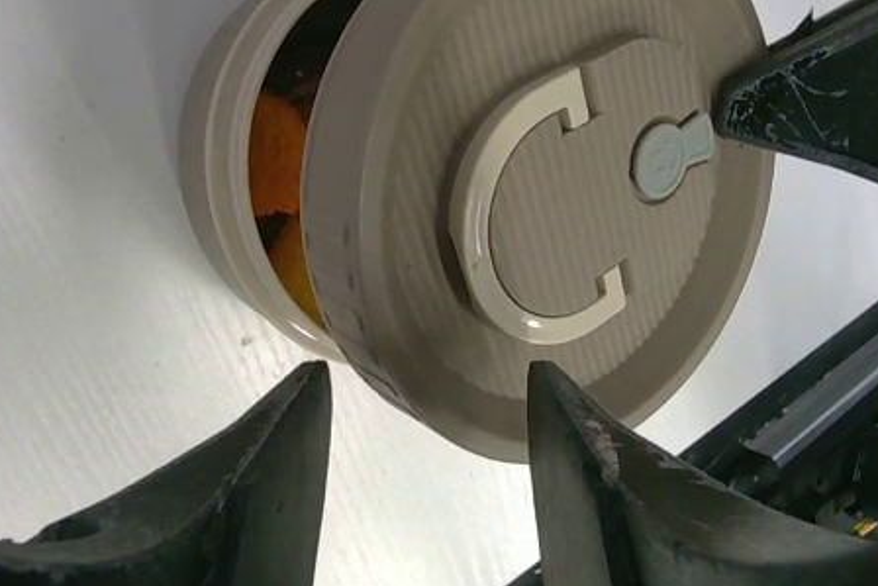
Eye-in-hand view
lateral gap to the beige lid at pixel 524,193:
1.9 centimeters to the right
